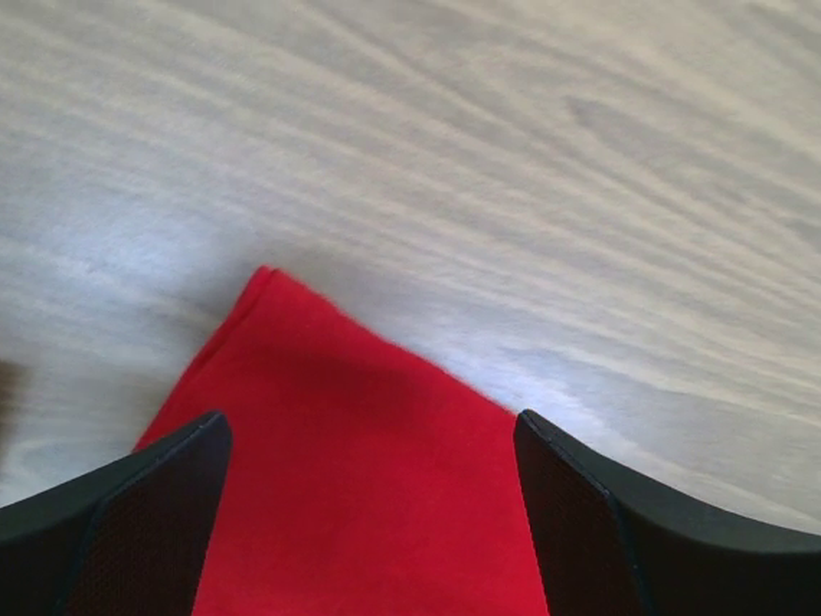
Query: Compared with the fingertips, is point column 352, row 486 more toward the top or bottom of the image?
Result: Bottom.
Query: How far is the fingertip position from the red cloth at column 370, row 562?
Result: 73 mm.
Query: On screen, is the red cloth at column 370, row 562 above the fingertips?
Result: No.
